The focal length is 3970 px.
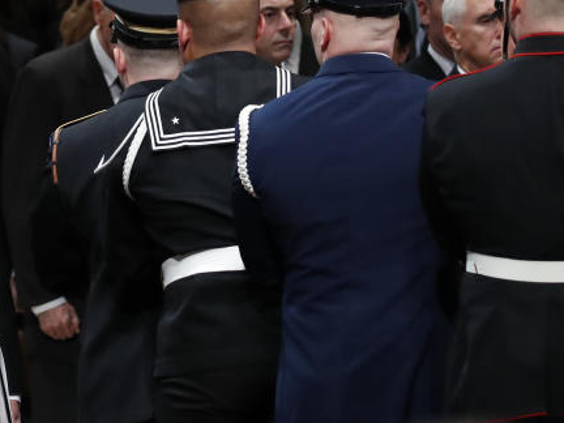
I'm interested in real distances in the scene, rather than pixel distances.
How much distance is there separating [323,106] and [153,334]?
1.67 meters

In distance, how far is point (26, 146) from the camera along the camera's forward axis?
14266mm

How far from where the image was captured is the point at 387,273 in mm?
9286

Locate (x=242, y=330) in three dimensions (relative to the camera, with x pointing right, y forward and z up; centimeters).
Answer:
(-10, 992, -30)

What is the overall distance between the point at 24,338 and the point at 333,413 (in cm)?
660

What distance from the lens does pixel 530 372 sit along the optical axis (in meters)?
8.79

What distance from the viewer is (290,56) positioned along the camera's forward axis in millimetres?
15337

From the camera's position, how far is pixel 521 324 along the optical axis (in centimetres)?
880

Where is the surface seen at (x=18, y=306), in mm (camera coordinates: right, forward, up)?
(-1010, 15270, -364)

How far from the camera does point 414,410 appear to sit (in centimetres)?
934

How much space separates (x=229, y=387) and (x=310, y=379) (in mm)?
602

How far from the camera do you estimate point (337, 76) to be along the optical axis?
9.52m

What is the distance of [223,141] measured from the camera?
10.1m

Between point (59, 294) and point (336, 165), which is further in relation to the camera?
point (59, 294)

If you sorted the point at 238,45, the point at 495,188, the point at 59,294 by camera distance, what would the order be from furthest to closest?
the point at 59,294 → the point at 238,45 → the point at 495,188

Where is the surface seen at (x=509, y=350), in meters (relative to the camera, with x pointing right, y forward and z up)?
(0.51, 8.80, -0.31)

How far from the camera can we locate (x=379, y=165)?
9294 millimetres

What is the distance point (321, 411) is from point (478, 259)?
61cm

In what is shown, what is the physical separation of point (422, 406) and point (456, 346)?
0.35 metres

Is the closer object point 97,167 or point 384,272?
point 384,272

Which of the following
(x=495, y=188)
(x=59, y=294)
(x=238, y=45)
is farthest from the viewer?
(x=59, y=294)

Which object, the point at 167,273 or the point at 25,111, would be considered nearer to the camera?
the point at 167,273

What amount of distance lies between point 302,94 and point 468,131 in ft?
2.53
